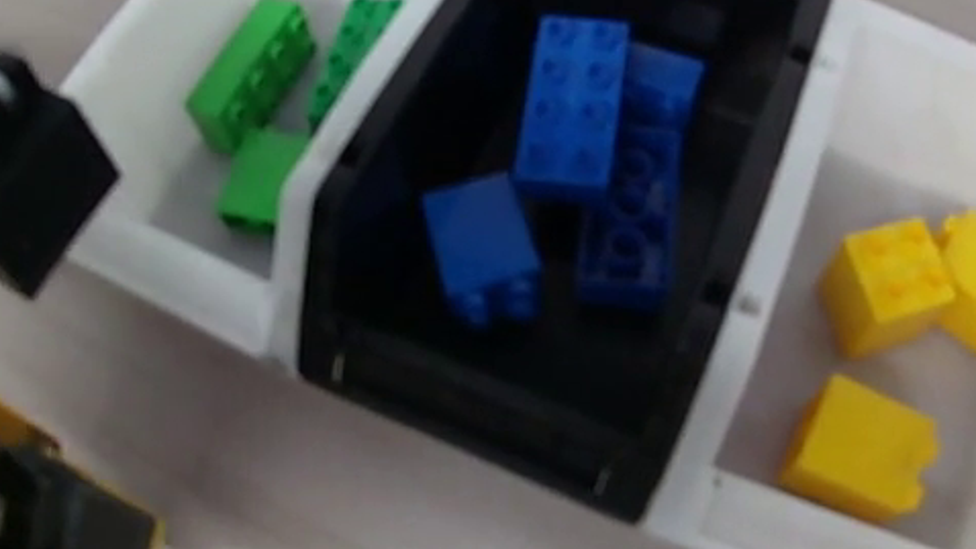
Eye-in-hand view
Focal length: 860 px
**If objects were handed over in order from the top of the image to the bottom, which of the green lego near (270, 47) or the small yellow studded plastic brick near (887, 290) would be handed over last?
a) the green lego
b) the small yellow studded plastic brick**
b

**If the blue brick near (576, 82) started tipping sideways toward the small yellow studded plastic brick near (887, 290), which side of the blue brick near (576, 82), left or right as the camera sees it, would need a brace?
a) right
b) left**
a

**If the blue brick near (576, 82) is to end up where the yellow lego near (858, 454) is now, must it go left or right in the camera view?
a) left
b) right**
b

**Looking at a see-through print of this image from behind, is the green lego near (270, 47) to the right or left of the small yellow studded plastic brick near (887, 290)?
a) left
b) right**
b

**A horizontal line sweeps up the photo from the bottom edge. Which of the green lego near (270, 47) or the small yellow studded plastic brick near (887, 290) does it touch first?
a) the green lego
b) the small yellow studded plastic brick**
b

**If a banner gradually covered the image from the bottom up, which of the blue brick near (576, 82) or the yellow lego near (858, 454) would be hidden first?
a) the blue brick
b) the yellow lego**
b

